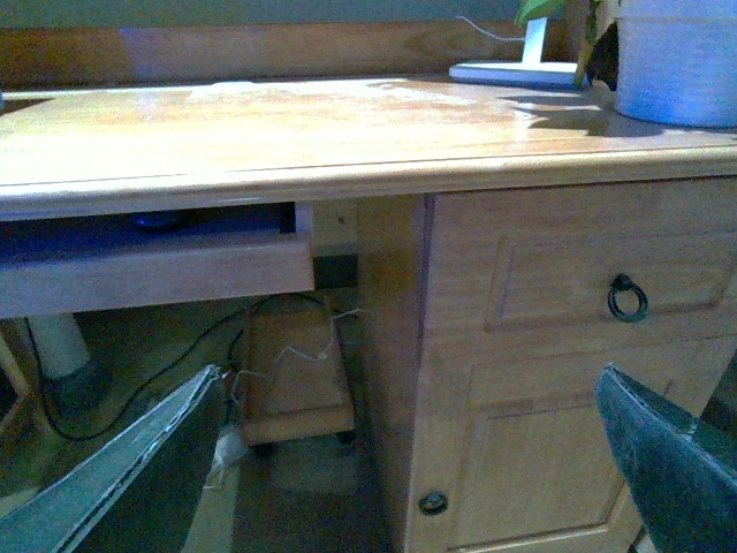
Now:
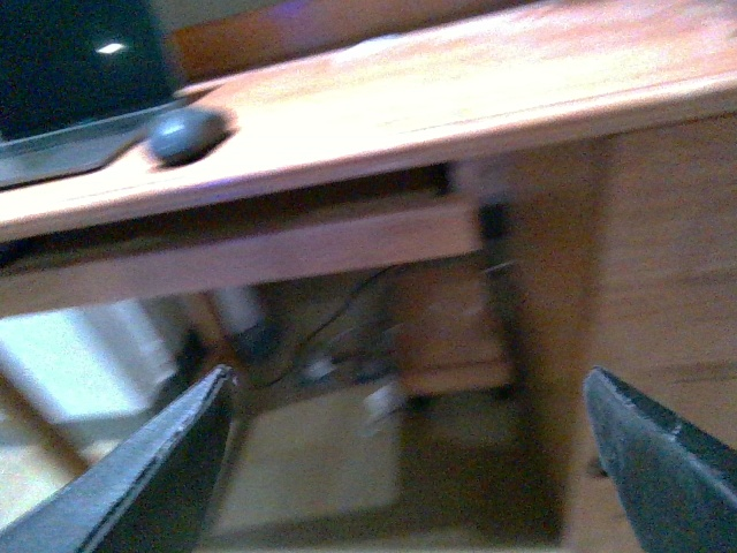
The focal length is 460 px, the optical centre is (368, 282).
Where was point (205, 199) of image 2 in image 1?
[10, 213]
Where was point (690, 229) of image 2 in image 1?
[495, 282]
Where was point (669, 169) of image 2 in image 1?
[478, 229]
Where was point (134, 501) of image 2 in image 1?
on the gripper
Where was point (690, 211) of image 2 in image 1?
[494, 266]
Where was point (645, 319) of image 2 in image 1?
[462, 361]
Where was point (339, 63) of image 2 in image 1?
[194, 98]
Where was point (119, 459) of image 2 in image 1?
on the gripper
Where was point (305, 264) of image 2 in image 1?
[131, 294]
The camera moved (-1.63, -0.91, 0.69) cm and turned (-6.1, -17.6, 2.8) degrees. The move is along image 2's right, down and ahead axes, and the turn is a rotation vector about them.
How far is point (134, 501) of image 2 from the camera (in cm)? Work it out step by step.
In image 1: it moves with the camera, so can't triangulate
Depth ≈ 6.5 cm
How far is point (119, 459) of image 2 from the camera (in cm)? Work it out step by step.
In image 1: it moves with the camera, so can't triangulate
Depth ≈ 7.0 cm
